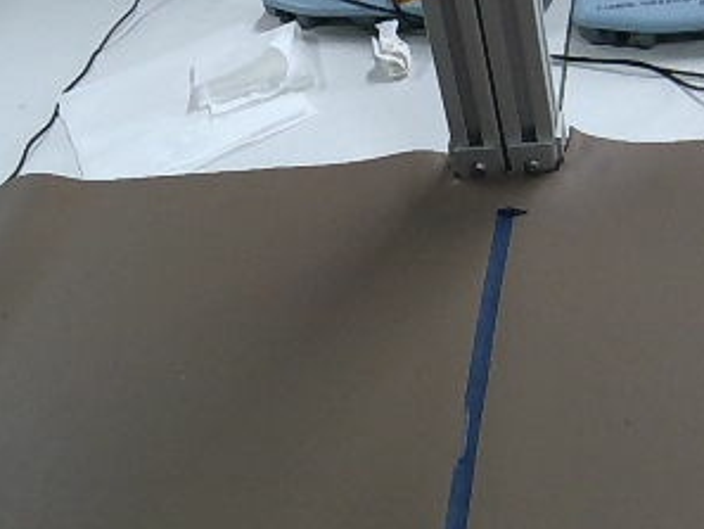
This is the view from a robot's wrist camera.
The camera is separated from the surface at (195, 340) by 64.1 cm.
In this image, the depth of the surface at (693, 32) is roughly 89.3 cm.
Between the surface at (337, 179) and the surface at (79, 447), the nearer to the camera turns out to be the surface at (79, 447).
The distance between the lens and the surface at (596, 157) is 67.0 cm.
